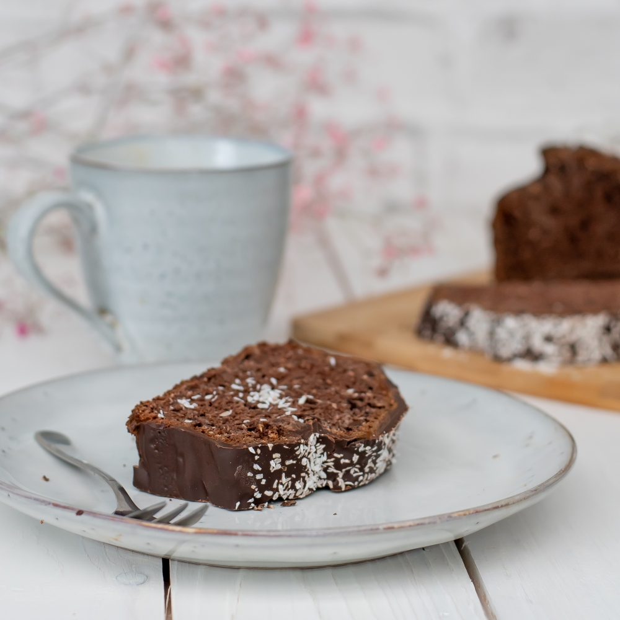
greater camera distance (the slice of chocolate cake at (x=268, y=428), the mug handle at (x=26, y=256)): The mug handle.
greater camera distance (the light blue mug at (x=171, y=242), the fork handle at (x=89, y=467)): The light blue mug.
greater camera distance (the spot at (x=131, y=260), the metal fork at (x=120, y=493)): The spot at (x=131, y=260).
greater camera distance (the spot at (x=442, y=442), the spot at (x=581, y=395)): The spot at (x=581, y=395).
estimated depth of the spot at (x=385, y=415): 45.5 centimetres.
distance between the light blue mug at (x=171, y=242) and the fork handle at (x=89, y=467): 14.6 centimetres.
dist the mug handle at (x=26, y=256) to the metal fork at (x=120, y=493): 16.6 centimetres.
estimated 3D distance, the slice of chocolate cake at (x=268, y=428) to the spot at (x=581, y=395): 20.5 centimetres.
